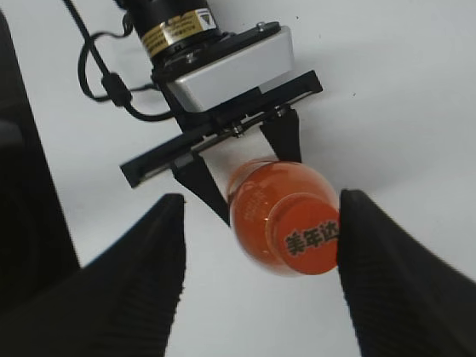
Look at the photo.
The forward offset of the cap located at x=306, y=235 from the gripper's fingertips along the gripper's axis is 3 cm.
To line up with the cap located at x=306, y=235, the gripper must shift right.
